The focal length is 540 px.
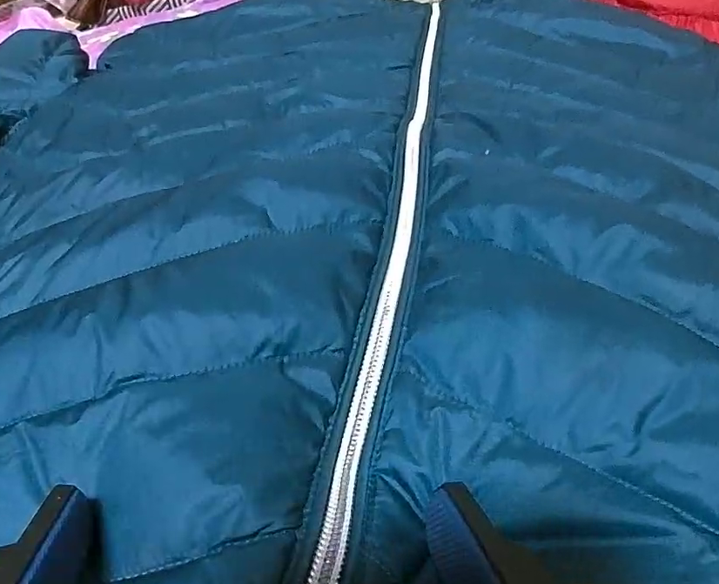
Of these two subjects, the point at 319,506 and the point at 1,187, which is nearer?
the point at 319,506

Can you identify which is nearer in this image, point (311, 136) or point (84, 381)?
point (84, 381)

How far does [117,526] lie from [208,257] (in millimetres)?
90

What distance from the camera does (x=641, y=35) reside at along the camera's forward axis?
1.046ft

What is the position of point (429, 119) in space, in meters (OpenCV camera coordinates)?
(0.033, -0.076, 0.228)

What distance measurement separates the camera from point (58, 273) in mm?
166

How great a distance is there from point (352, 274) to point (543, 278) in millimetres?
56

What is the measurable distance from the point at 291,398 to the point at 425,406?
32 millimetres

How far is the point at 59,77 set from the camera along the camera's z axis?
0.310 meters

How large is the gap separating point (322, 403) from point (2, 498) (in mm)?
85

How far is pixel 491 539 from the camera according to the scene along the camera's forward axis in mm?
85

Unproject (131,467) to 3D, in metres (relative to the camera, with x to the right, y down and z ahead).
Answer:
(-0.050, 0.039, 0.108)

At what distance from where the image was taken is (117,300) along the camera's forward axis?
15.1 centimetres

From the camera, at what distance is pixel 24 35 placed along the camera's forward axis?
352mm

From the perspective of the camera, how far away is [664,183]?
0.174 m

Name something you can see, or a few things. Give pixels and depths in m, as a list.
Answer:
- teal quilted jacket (245, 258): 0.162 m

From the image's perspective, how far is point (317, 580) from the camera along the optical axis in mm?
92

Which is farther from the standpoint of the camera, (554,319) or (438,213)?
(438,213)
